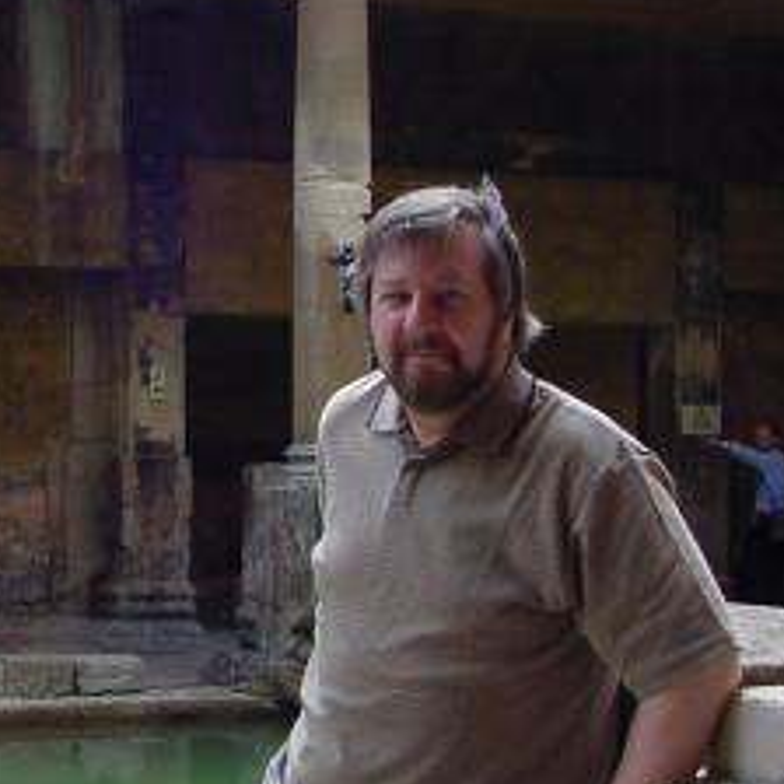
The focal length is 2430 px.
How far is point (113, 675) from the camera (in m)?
13.172
